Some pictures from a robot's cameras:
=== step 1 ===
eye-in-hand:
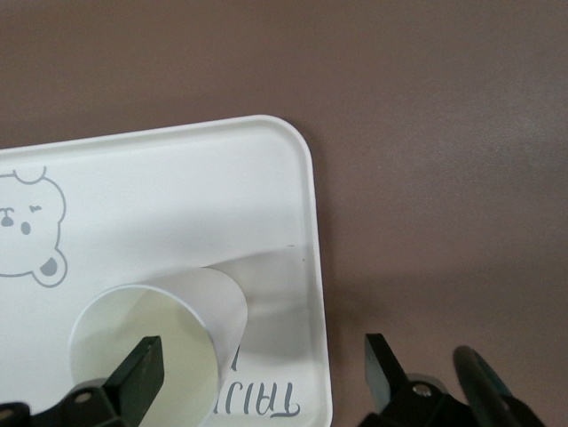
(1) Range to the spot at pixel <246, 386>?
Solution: Around 235 mm
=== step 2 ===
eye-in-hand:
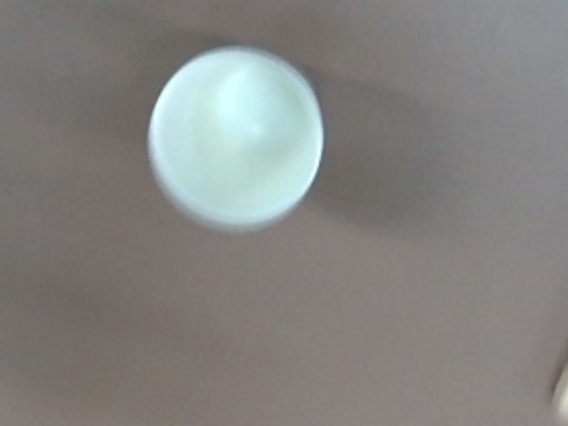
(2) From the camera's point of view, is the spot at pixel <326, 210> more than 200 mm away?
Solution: Yes
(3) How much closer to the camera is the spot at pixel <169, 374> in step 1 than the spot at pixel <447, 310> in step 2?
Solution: 235 mm
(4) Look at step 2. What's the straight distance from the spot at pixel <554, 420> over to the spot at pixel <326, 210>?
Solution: Around 173 mm
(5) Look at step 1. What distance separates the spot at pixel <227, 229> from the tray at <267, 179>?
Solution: Around 43 mm
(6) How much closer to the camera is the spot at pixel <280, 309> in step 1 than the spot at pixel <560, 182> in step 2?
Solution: 181 mm
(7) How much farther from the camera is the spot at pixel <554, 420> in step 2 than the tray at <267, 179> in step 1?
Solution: 220 mm
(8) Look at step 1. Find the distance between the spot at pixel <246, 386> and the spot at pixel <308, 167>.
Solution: Around 154 mm
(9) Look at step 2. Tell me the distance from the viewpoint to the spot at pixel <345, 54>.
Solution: Around 408 mm
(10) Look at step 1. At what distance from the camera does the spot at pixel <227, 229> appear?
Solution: Around 233 mm
